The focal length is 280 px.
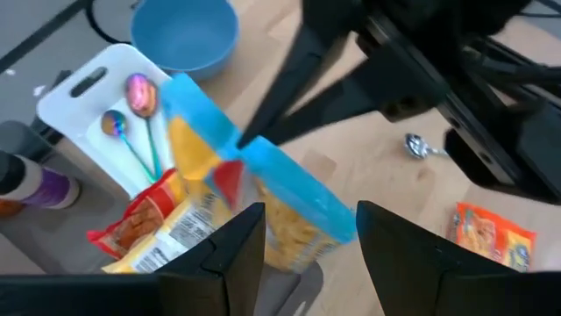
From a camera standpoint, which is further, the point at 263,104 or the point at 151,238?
the point at 151,238

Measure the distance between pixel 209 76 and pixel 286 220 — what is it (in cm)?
34.5

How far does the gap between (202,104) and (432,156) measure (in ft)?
1.366

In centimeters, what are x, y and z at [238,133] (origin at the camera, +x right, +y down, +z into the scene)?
(-2.0, -1.2, 13.0)

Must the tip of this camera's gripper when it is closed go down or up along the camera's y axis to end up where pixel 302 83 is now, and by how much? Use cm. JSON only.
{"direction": "up", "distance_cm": 5.1}

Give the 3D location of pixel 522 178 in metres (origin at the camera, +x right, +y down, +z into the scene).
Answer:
(0.097, 0.007, 0.113)

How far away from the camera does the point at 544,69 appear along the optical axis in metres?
0.435

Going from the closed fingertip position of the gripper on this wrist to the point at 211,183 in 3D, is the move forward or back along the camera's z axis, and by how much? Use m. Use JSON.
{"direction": "forward", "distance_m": 0.023}

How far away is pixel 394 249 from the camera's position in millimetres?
76

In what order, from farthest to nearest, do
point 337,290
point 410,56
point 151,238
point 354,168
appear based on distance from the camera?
1. point 354,168
2. point 337,290
3. point 151,238
4. point 410,56

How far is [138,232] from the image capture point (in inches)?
10.93

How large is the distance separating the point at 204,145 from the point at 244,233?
6.5cm

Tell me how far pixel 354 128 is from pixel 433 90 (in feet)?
1.170

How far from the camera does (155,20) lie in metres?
0.424

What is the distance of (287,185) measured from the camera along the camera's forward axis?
119 mm

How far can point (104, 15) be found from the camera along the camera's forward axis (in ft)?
4.724

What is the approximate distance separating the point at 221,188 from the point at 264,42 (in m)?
0.412

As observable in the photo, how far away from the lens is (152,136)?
1.345ft

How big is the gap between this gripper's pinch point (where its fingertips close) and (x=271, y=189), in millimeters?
20

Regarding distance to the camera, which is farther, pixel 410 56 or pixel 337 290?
pixel 337 290

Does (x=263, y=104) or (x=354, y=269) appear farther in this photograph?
(x=354, y=269)

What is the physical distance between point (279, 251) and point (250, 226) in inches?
2.15

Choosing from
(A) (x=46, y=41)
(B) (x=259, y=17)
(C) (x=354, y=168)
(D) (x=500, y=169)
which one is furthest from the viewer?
(A) (x=46, y=41)

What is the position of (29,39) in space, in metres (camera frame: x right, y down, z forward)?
(-1.245, -0.594, 1.384)

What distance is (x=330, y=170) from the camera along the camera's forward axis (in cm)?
42.3

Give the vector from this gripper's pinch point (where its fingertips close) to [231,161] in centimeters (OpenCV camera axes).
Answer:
(-3.2, -1.9, 1.6)

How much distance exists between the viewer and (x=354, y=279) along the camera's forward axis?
1.244ft
